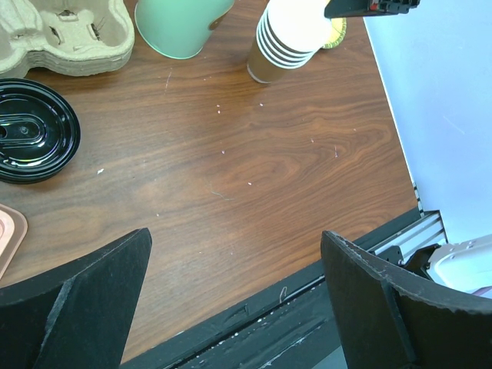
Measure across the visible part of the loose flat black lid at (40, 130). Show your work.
Physical size ~ 9.3 cm
Edge pixels: (40, 84), (40, 181)
Size in pixels = 181 - 84 = 97 px
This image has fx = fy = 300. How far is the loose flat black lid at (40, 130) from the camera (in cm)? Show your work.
Depth = focal length * physical size / size in pixels = 300 * 9.3 / 97 = 28.8 cm
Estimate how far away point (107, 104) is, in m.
0.38
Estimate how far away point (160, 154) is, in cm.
40.9
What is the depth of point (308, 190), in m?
0.54
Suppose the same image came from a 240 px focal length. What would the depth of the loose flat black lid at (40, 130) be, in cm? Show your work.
Depth = focal length * physical size / size in pixels = 240 * 9.3 / 97 = 23.0 cm
